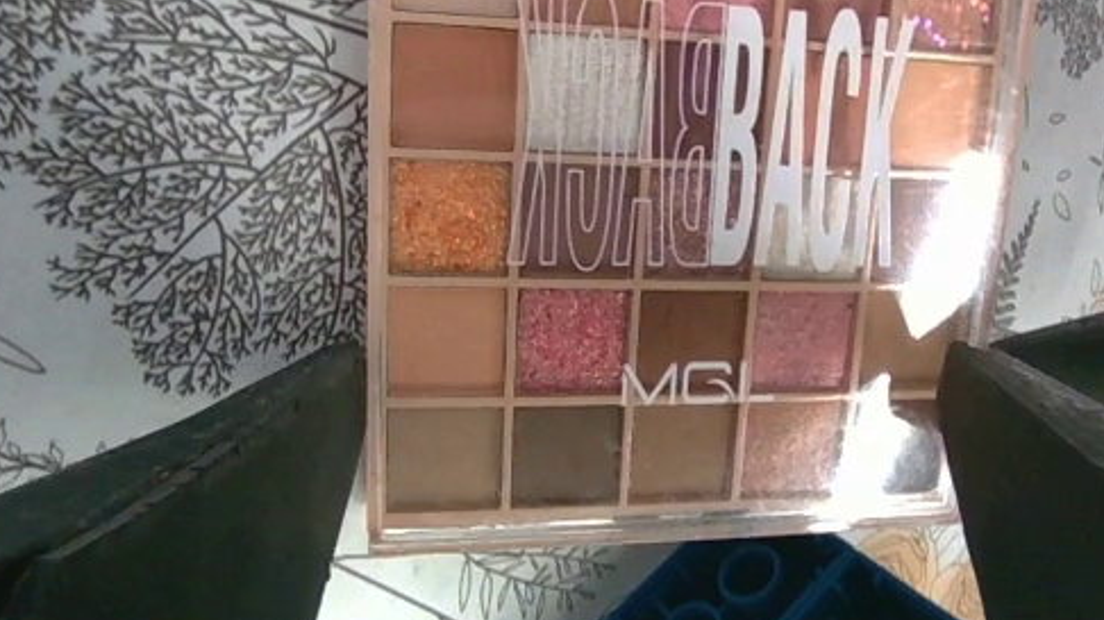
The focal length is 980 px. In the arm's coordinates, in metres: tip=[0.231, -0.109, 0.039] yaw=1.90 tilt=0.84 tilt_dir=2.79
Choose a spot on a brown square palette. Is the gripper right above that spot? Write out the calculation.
Brown square palette: at (693, 76)
Going straight down, the gripper lands at: (658, 364)
Gap right in the image ≈ 0.006 m
Gap up in the image ≈ 0.043 m
Image right, in the arm's axes = (cos(yaw), sin(yaw)) = (cos(1.90), sin(1.90)) = (-0.323, 0.946)
Image up, in the arm's axes = (-sin(yaw), cos(yaw)) = (-0.946, -0.323)
Move = gap right · image right + gap up · image up = 0.006 · (-0.323, 0.946) + 0.043 · (-0.946, -0.323) = (-0.043, -0.008) m
Goal = tip + move = (0.231, -0.109) + (-0.043, -0.008) = (0.188, -0.117) m
Length of the move = √((-0.043)² + (-0.008)²) = 0.044 m
Lined up (within 0.02 m)? 0.044 ≥ 0.02, so no
